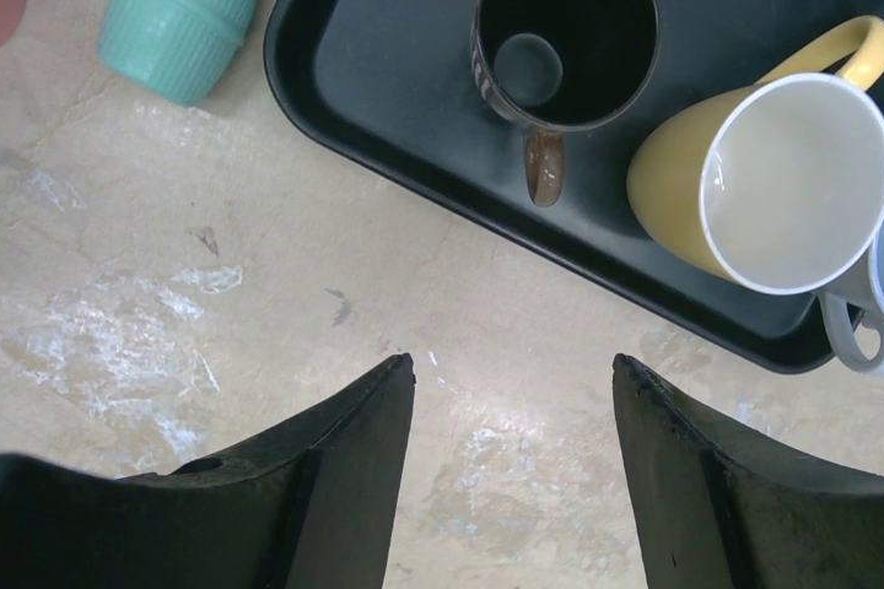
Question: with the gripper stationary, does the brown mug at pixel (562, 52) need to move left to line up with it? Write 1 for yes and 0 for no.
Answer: 1

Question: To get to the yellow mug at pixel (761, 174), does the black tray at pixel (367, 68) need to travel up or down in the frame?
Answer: down

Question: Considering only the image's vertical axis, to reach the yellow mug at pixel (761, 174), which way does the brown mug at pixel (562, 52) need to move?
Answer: down

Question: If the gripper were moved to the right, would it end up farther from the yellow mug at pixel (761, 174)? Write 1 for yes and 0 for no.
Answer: 0

